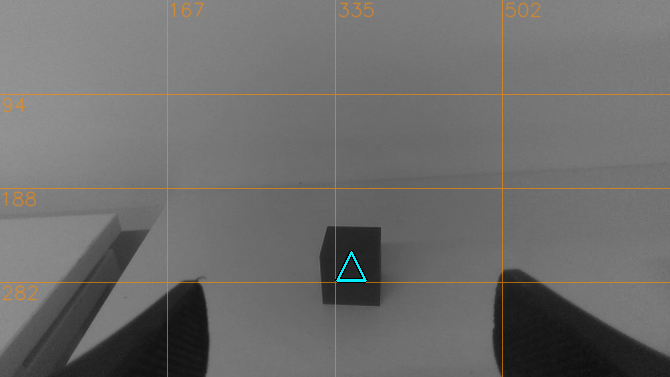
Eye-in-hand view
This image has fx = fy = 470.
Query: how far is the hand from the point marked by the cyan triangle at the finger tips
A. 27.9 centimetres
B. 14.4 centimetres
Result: A
